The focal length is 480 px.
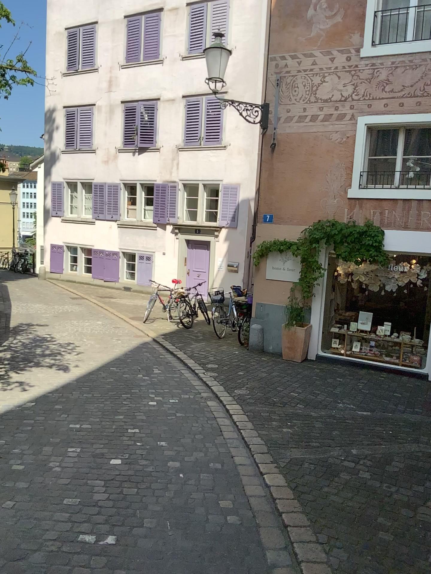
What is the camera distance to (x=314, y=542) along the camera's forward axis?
2693 mm

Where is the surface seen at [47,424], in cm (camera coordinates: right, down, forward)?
(-155, 127, 436)

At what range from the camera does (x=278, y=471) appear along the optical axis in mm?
3668

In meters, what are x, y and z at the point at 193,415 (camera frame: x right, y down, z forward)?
(-0.24, 1.35, 4.98)

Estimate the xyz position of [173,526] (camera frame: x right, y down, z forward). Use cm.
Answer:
(-25, 141, 278)

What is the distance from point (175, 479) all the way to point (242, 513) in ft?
2.02

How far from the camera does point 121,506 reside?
9.69ft

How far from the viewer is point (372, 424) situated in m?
4.84

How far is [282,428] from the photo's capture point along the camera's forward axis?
4668 millimetres

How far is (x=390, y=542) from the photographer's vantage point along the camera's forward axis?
2.76m

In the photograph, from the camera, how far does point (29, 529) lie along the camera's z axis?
262 centimetres

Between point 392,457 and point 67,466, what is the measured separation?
261cm

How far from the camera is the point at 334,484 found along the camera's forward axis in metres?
3.47

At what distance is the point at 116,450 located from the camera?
3859 mm
